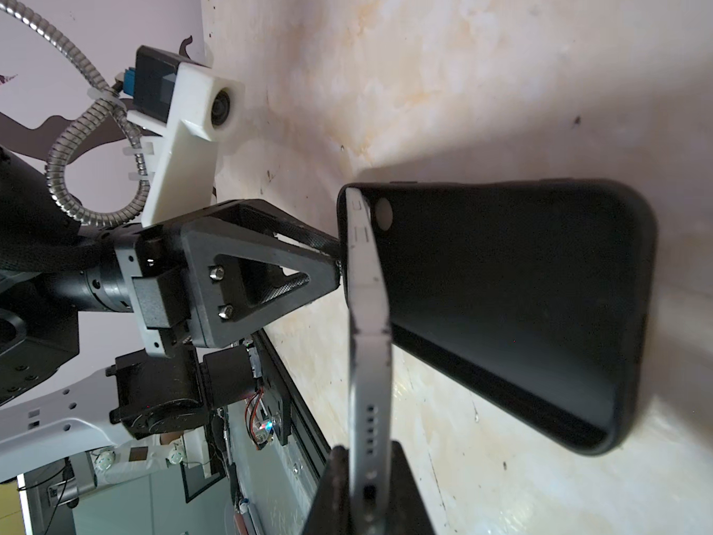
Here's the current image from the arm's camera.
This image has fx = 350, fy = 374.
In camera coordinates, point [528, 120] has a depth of 0.11 m.
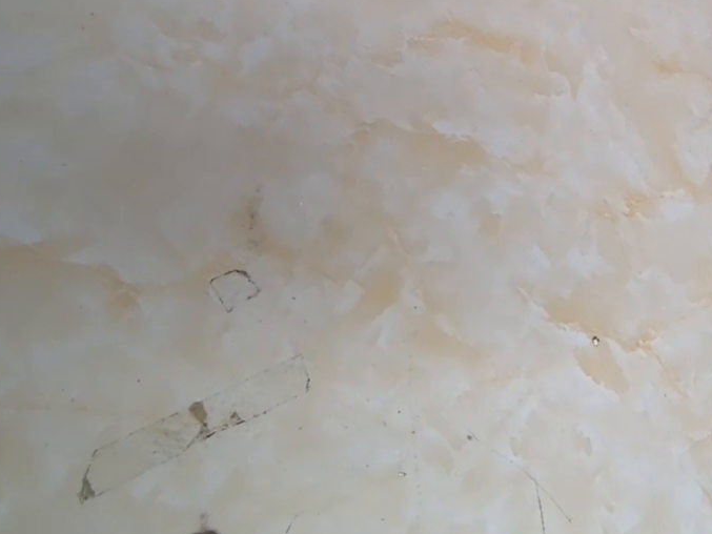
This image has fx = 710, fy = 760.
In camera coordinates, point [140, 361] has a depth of 0.26 m.
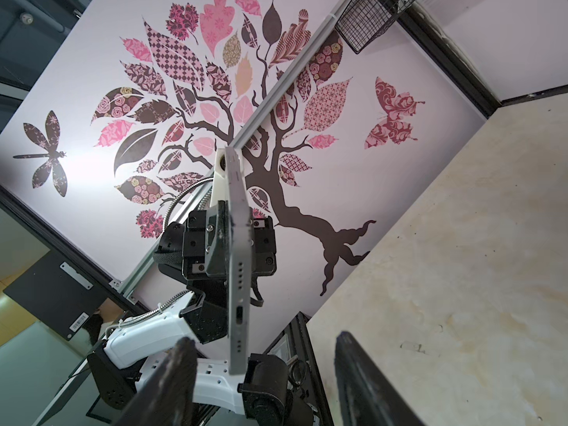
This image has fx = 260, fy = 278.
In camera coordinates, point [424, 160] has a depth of 0.75 m.
